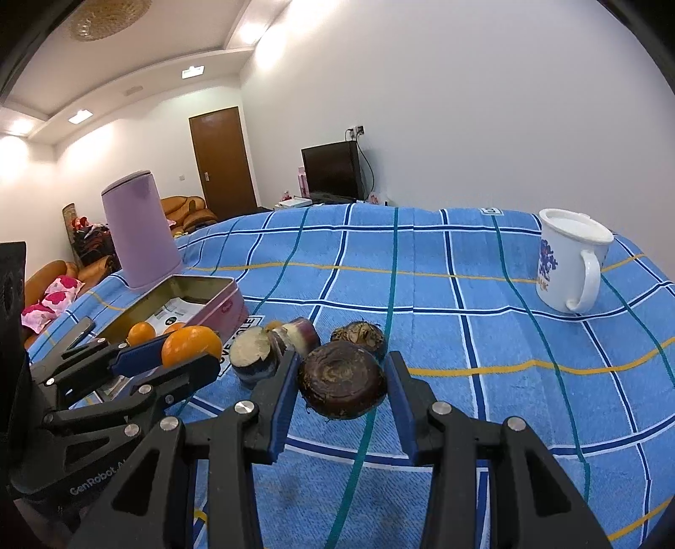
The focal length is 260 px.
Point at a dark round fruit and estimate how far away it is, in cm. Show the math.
Location: (342, 379)
Edges: (303, 397), (379, 364)
Size in pixels = √((379 - 303)² + (397 - 364)²) = 83 px
Actual size ≈ 3.7 cm
Distance from the camera = focal length · actual size / size in pixels = 260 · 3.7 / 83 = 11.6 cm
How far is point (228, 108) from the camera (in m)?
3.287
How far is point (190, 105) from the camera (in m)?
2.918
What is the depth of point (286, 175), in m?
2.950
